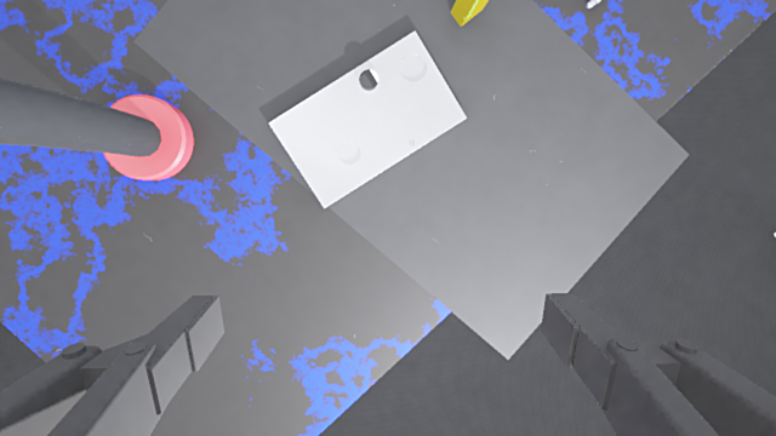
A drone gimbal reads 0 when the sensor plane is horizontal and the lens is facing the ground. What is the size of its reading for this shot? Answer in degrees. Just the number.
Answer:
6
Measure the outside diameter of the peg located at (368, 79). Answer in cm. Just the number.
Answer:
2.1
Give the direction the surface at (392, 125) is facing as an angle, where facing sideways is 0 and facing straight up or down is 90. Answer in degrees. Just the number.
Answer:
90
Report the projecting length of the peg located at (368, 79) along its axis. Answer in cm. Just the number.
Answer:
0.8
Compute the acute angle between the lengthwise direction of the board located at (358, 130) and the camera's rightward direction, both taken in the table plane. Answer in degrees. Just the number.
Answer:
32
